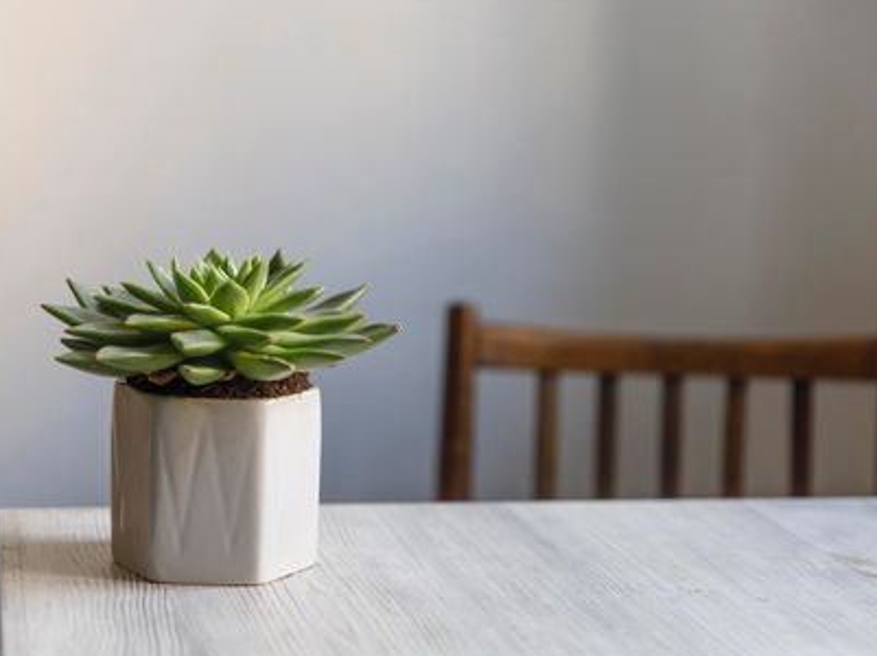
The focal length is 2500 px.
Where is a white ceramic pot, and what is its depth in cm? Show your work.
Position in the image: (215, 486)
Opposite edges: (112, 484), (318, 486)
Size in pixels = sqrt((318 - 112)**2 + (486 - 484)**2) = 206 px
Real size ~ 8.0 cm
Distance from the camera = focal length * real size / size in pixels = 2500 * 8.0 / 206 = 97.1 cm
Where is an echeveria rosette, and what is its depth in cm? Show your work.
Position in the image: (213, 324)
Opposite edges: (42, 307), (392, 324)
Size in pixels = sqrt((392 - 42)**2 + (324 - 307)**2) = 350 px
Real size ~ 13.6 cm
Distance from the camera = focal length * real size / size in pixels = 2500 * 13.6 / 350 = 97.1 cm
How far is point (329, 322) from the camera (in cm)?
98.3
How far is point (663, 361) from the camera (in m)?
1.39
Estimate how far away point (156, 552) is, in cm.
96.9
